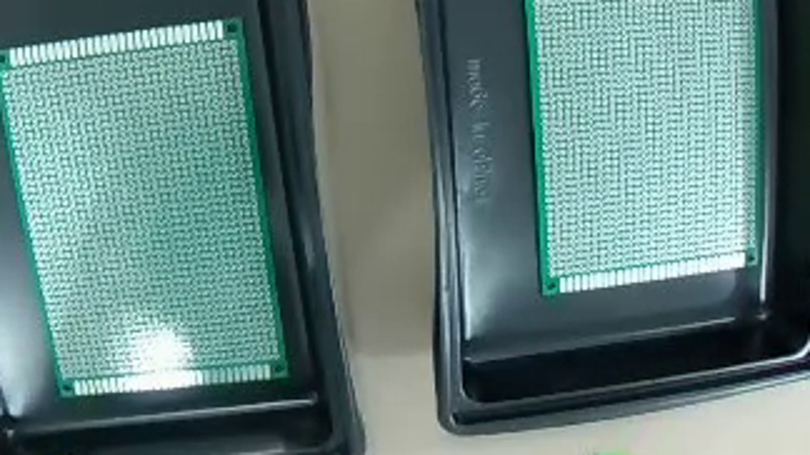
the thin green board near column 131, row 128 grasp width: 8 cm
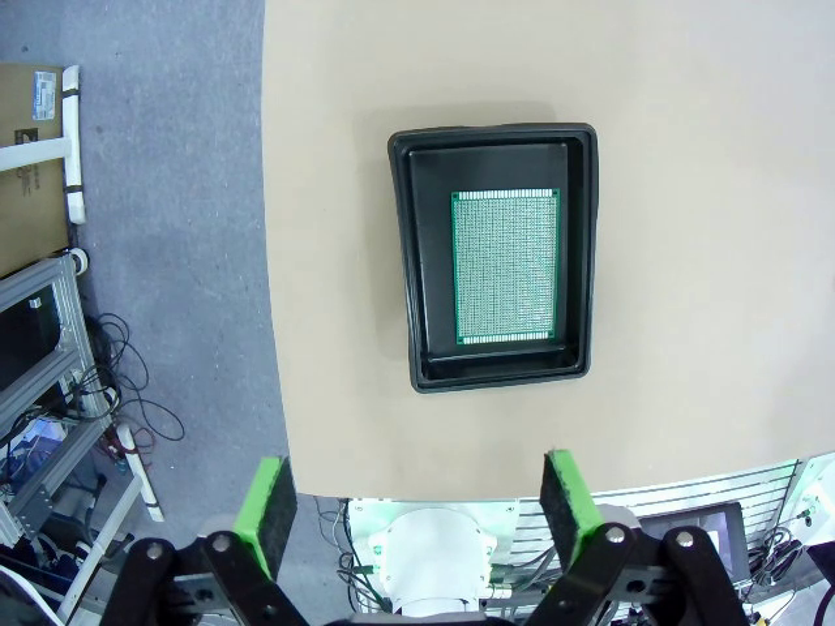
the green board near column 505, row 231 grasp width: 8 cm
